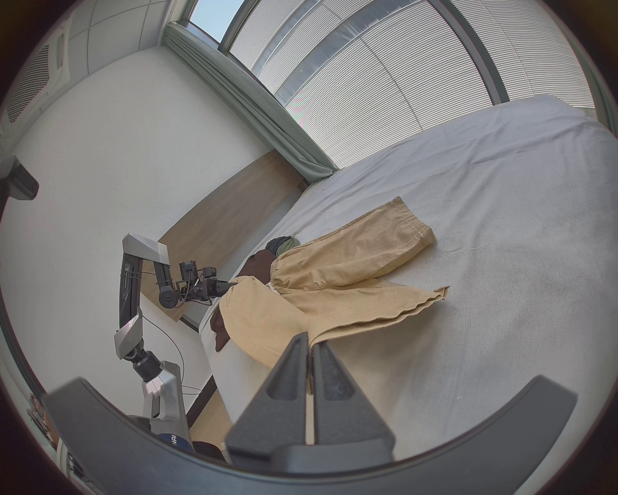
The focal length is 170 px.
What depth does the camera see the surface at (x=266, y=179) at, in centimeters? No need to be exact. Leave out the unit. 128
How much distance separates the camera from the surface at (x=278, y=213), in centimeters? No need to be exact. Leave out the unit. 131
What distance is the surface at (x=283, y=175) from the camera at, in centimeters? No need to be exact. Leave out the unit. 139
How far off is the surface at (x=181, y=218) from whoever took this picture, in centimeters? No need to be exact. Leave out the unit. 90
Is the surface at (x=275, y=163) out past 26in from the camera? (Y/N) Y.
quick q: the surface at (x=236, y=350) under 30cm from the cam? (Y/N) N.
